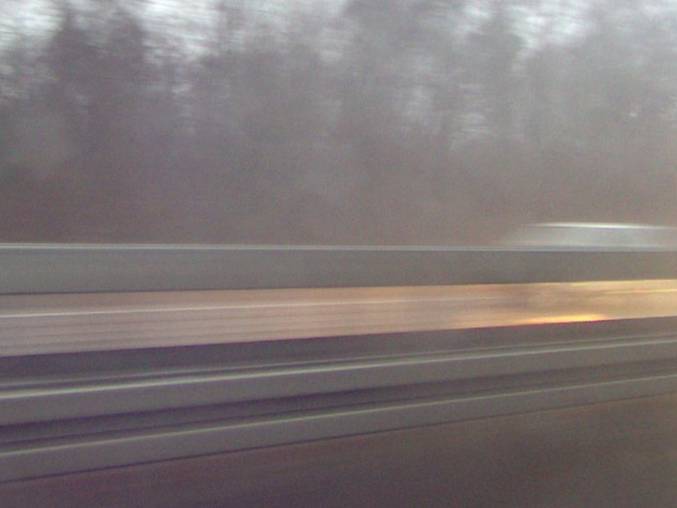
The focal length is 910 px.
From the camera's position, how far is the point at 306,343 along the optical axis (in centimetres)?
510

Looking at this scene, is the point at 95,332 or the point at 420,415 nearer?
the point at 95,332

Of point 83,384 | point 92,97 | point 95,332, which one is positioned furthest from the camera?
point 92,97

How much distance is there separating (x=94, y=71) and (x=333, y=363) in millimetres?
39951

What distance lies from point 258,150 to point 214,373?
3747cm

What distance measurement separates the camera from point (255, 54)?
40563 millimetres

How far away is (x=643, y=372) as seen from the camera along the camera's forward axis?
573 cm

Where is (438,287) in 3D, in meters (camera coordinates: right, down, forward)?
(0.51, 0.17, 5.09)

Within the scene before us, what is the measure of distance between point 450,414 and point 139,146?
97.8 ft

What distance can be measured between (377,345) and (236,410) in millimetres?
1637

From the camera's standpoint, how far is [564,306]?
6.30 metres

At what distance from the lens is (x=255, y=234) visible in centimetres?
419

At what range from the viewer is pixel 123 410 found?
3.49 m

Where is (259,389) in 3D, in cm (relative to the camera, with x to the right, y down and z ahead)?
(-34, 55, 391)

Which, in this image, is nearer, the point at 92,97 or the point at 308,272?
the point at 308,272

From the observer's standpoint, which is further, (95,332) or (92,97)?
(92,97)

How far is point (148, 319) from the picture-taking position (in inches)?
153

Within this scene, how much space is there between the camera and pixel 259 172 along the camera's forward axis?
135 feet

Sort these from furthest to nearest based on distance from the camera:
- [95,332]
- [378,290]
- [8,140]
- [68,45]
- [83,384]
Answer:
1. [68,45]
2. [8,140]
3. [378,290]
4. [95,332]
5. [83,384]

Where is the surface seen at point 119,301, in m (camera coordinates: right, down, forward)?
(-0.90, 0.19, 3.68)

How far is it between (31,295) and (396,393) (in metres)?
1.87

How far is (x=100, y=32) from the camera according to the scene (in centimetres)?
4138

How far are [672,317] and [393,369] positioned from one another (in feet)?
12.7
